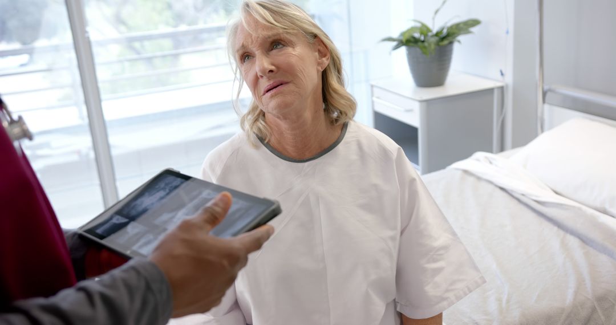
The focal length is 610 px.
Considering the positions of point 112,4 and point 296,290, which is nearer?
point 296,290

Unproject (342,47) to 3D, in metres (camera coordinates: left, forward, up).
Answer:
(-0.20, 3.62, 0.69)

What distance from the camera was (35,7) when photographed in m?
2.92

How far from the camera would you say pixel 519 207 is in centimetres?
207

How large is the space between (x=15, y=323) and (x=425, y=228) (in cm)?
92

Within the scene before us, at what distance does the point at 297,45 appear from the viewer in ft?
4.24

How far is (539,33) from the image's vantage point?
260cm

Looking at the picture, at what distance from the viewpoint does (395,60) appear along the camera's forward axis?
3.80m

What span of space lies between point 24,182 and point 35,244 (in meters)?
0.06

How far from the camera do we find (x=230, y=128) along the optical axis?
350 cm

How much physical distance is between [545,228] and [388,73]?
204 centimetres

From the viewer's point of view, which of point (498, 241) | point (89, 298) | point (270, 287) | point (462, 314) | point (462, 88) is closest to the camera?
point (89, 298)

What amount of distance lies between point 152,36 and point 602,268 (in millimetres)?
2384

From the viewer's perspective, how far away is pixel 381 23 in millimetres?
3613

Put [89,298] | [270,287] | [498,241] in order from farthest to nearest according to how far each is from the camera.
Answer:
[498,241], [270,287], [89,298]

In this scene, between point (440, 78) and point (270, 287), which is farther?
point (440, 78)

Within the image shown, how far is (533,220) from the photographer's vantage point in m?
1.98

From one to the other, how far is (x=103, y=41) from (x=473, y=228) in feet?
6.85

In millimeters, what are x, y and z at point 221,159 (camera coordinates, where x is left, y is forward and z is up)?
(187, 1312, 6)

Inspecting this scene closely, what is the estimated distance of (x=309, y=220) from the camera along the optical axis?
1278mm

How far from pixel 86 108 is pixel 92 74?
185mm

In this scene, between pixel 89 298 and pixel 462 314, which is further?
pixel 462 314

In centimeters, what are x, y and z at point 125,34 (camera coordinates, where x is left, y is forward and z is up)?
(93, 310, 65)
